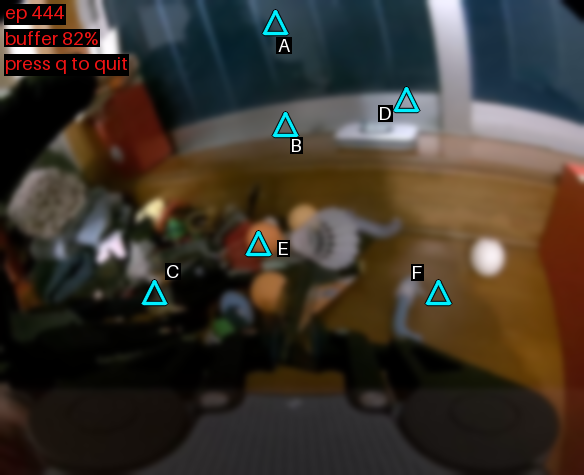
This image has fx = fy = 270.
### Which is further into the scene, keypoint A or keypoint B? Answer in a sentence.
Keypoint B sits farther back.

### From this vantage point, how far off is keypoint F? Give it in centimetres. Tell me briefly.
Close to 24.5 centimetres.

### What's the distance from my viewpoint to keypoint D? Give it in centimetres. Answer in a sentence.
Its depth is about 32.5 centimetres.

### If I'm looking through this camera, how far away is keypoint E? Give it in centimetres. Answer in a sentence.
The camera is 30.1 centimetres from keypoint E.

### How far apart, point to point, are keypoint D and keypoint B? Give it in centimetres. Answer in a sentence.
They're about 21.0 centimetres apart.

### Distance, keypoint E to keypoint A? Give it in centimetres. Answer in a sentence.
They're about 35.1 centimetres apart.

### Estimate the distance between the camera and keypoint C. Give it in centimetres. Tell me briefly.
Estimated at 29.2 centimetres.

